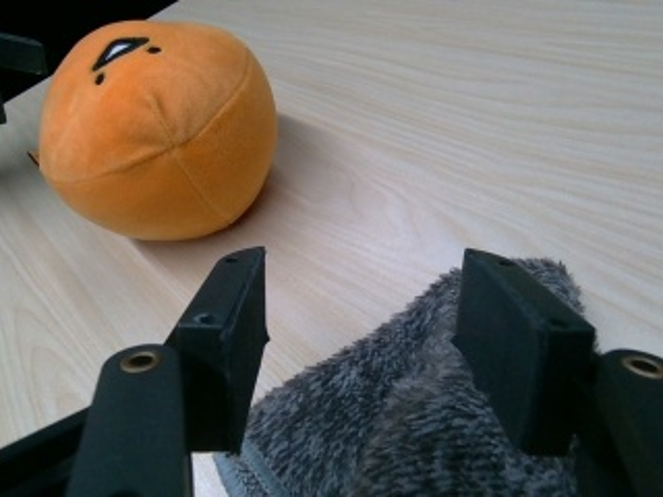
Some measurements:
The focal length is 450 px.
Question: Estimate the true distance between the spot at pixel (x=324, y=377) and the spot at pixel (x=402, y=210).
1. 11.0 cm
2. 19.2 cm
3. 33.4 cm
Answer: 1

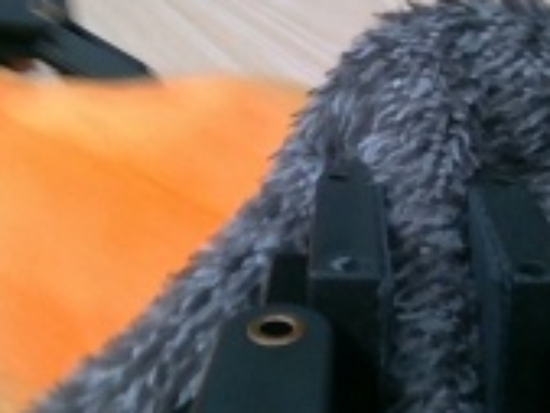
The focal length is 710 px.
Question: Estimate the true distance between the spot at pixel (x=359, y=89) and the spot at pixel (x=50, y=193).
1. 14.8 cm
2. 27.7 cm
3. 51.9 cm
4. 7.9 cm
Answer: 4

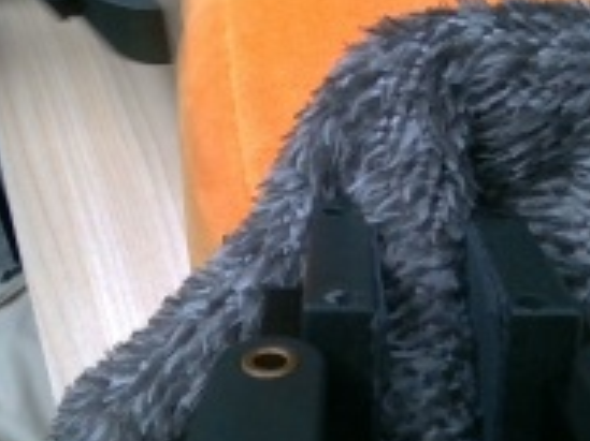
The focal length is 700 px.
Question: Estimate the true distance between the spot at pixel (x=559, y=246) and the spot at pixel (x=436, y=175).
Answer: 1.9 cm

